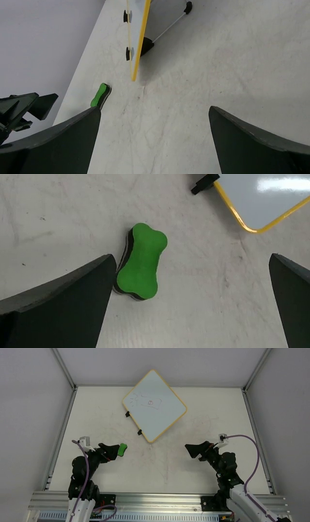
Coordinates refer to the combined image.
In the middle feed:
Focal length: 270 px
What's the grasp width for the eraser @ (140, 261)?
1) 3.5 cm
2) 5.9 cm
1)
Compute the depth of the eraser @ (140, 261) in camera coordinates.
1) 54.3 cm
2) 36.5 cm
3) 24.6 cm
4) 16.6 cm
3)
